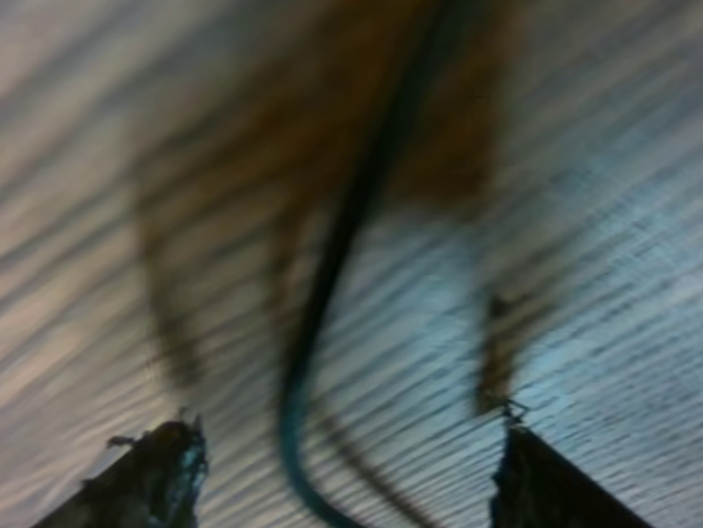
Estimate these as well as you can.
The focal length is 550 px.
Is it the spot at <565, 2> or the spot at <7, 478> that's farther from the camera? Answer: spot at <7, 478>
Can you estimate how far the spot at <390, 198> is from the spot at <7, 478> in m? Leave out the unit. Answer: 0.113
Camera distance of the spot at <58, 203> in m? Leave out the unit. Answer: 0.088
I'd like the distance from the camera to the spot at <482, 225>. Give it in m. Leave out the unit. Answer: 0.084
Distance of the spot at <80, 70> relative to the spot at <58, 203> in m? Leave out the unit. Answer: 0.023
